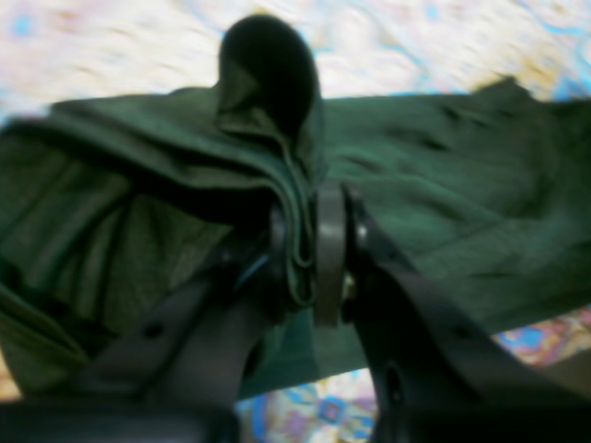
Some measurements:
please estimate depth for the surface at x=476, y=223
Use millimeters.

190 millimeters

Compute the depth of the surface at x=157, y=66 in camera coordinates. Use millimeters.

190 millimeters

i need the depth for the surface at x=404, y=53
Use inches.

8.9 inches

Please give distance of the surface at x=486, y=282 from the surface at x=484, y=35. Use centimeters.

18.5 centimeters

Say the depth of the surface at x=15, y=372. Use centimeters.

14.8 centimeters

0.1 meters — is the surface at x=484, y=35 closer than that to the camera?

no

